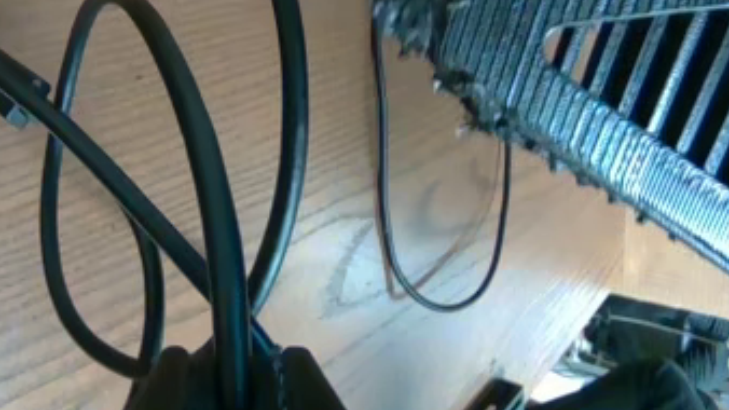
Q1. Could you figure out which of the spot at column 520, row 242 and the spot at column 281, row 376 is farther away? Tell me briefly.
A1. Probably the spot at column 520, row 242.

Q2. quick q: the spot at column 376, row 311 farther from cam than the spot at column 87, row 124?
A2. yes

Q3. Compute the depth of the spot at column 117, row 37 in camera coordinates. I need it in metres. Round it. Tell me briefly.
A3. 0.24 meters or so.

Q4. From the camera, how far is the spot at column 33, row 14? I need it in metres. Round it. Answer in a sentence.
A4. It's roughly 0.21 meters from the lens.

